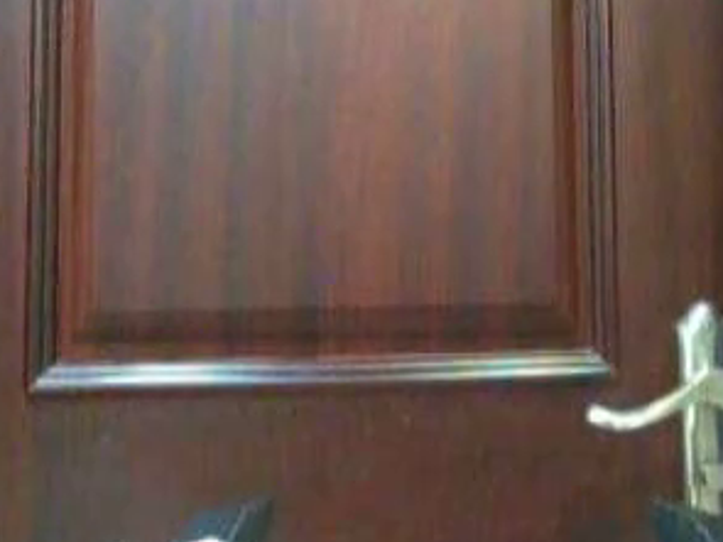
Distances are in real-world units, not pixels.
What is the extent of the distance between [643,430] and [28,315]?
477 millimetres

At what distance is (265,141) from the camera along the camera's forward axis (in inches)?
24.91

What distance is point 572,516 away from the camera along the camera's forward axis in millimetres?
608

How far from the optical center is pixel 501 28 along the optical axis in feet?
2.059

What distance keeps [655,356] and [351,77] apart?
11.40 inches

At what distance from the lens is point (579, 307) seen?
2.018ft

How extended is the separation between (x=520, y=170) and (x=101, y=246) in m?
0.327

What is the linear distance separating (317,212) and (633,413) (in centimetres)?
26.3

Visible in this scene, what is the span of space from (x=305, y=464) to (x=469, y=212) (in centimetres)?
19.3

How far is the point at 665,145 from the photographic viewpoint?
616 millimetres

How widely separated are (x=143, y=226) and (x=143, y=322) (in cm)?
5.5

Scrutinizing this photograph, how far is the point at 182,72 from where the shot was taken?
0.638 meters

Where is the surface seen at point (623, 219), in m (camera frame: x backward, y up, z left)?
(-0.615, 0.031, -0.208)

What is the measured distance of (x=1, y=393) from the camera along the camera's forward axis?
0.627 metres

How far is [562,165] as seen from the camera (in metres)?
0.620

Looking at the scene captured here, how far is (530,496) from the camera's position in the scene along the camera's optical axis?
61.0 cm

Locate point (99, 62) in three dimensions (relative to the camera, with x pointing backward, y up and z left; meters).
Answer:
(-0.641, 0.122, 0.203)

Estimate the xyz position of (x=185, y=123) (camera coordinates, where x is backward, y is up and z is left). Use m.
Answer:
(-0.636, 0.086, 0.135)
